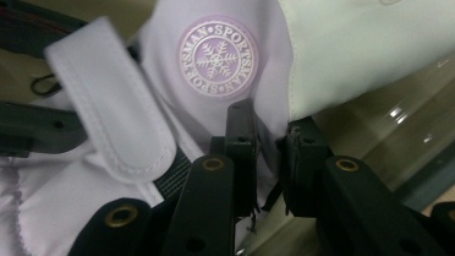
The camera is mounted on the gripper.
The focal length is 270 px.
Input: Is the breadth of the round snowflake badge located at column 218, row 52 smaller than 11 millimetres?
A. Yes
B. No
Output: B
